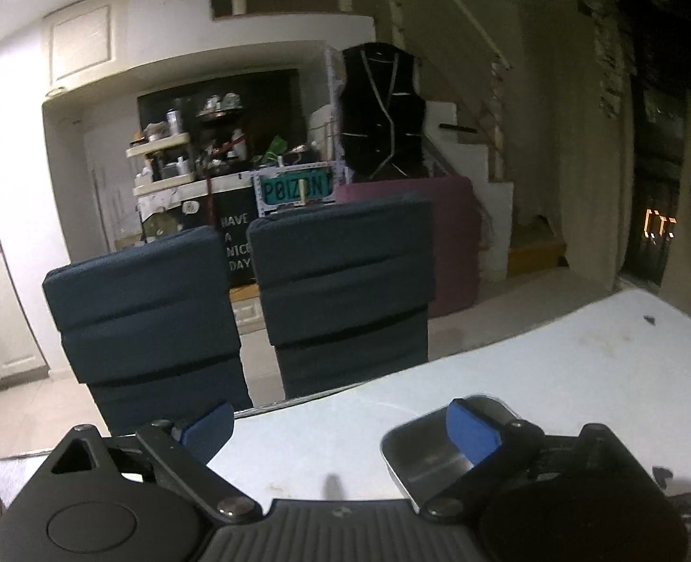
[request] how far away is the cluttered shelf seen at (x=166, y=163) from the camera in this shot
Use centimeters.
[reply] 155.2 cm
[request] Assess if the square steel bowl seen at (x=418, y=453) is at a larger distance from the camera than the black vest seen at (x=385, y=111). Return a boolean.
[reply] false
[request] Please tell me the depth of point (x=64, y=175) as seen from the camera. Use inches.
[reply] 53.0 in
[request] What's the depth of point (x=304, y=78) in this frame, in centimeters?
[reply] 180.4 cm
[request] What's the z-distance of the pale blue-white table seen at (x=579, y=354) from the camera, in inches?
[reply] 13.4 in
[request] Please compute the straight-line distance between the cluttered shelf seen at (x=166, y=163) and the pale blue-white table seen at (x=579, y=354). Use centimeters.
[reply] 180.7 cm
